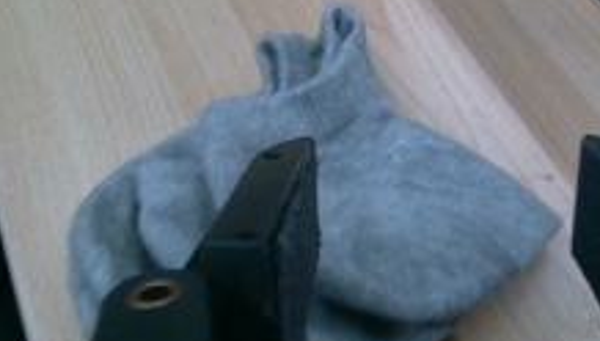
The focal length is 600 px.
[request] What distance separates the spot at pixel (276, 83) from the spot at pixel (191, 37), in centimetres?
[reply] Approx. 4 cm.
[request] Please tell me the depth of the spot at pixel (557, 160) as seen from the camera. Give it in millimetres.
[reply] Approx. 156 mm.
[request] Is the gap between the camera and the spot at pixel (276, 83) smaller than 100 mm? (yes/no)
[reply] No.
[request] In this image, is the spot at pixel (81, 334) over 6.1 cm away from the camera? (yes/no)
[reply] Yes.
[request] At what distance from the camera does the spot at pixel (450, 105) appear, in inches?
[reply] Approx. 7 in.
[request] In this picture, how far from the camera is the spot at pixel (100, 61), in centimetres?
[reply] Approx. 20 cm.
